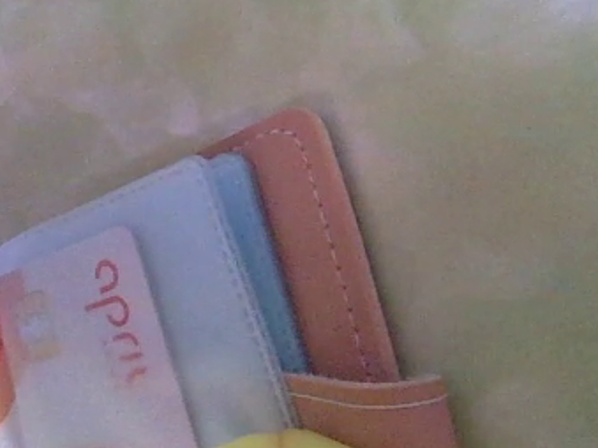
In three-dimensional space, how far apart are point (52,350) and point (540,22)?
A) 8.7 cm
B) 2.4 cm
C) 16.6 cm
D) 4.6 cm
A
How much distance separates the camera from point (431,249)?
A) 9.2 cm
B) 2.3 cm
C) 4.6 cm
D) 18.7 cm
A
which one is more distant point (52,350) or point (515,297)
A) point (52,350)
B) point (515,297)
A
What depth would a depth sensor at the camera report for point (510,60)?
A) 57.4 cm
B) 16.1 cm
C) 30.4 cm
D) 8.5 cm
D
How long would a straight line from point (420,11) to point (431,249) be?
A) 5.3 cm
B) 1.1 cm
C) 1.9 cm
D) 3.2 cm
D
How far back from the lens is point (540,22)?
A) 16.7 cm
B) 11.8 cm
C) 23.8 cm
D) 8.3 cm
D
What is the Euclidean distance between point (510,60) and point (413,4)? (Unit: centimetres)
1.5 cm
